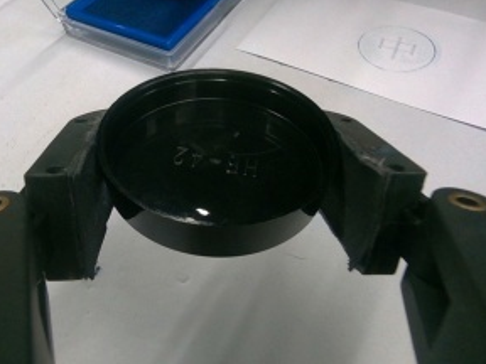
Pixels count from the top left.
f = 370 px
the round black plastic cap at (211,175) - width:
5.9 centimeters
